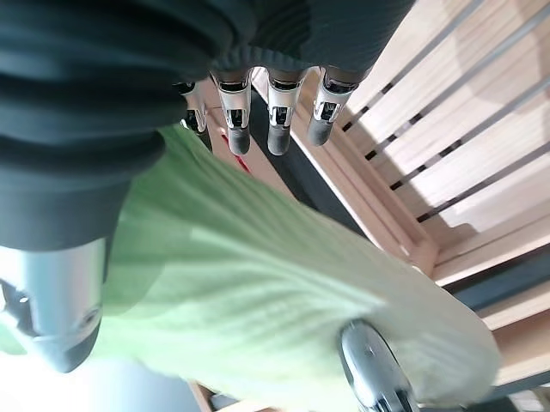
What depth would a depth sensor at the camera report for the surface at <510, 17>? (Unit: millimeters)
Answer: 357 mm
In this picture, how far from the camera is the surface at <346, 115>? (Unit: millimeters)
Answer: 590 mm
How far is the surface at <346, 115> away from the surface at <510, 17>? (Unit: millimeters)
Answer: 282 mm
Give an estimate of the distance between the surface at <307, 290> and the surface at <345, 273>. (Unit: millimeters)
Answer: 21 mm
I want the one farther from the camera, the surface at <345, 273> or the surface at <375, 49>.
Answer: the surface at <345, 273>
What distance is the surface at <307, 290> from the camera at? (Unit: millimeters)
Answer: 123 mm
If I'm looking through this camera, how far away is the surface at <524, 381>? (Unit: millimeters)
Answer: 338 mm
